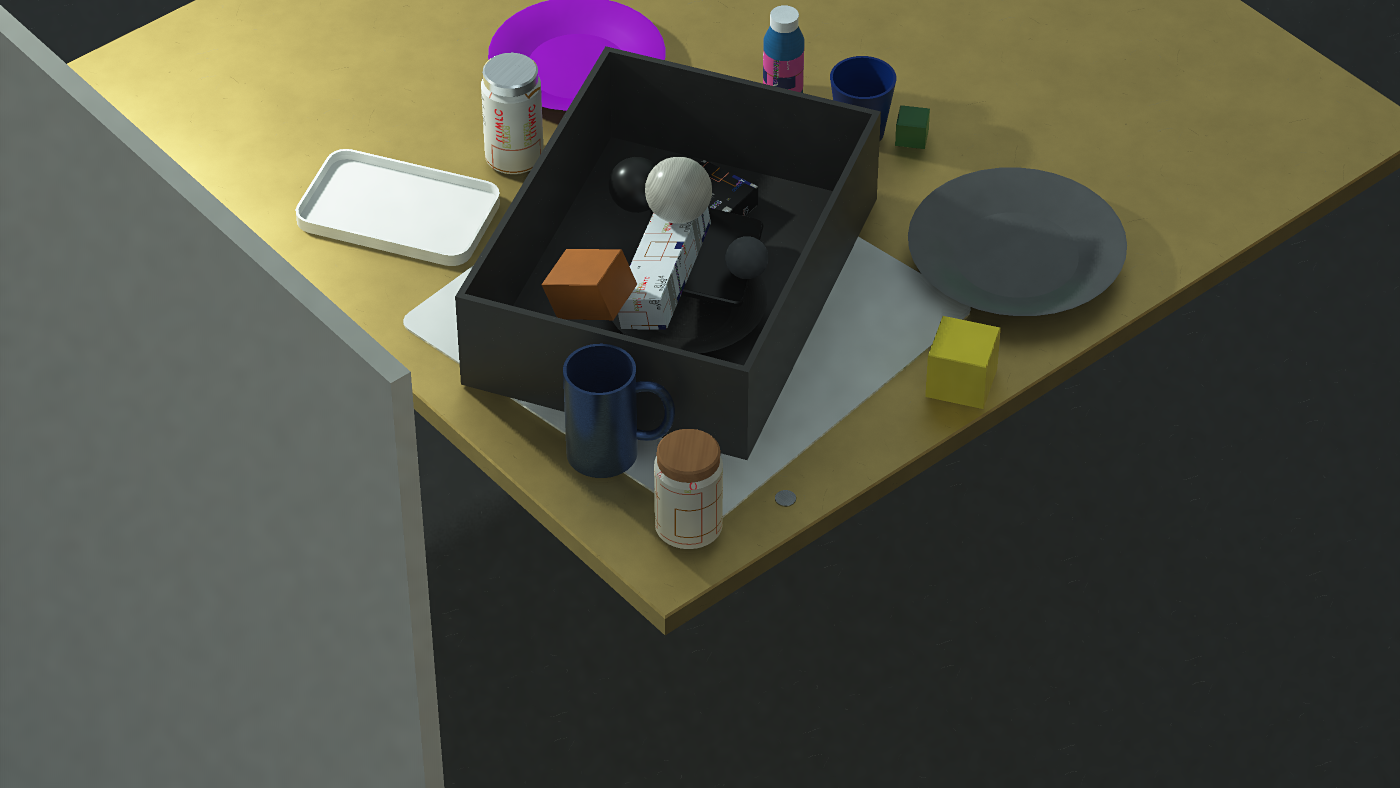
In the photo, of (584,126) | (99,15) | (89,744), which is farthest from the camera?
(99,15)

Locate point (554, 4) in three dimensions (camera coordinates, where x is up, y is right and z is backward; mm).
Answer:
(426, -159, -3954)

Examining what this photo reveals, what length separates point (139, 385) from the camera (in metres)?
3.316

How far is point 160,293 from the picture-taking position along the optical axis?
3165 mm

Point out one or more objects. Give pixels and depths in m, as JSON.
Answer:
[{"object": "block", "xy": [962, 362], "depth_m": 3.508}, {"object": "jar", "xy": [688, 489], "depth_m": 3.345}]

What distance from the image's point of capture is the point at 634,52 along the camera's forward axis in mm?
3916

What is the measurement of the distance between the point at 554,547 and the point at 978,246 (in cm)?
110.7

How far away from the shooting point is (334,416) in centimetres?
298.6

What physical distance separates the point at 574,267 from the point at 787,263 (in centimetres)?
28.0

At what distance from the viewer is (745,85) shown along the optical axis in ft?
12.150

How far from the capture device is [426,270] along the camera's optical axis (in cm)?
368.5

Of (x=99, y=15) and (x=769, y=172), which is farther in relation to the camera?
(x=99, y=15)

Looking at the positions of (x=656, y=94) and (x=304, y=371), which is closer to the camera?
(x=304, y=371)

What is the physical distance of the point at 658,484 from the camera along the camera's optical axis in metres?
3.364

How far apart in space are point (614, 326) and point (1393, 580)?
1.413 metres

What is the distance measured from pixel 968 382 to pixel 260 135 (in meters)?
0.833

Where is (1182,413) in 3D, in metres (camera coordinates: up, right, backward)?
(-0.026, 0.642, -4.812)

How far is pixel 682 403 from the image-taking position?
11.383ft
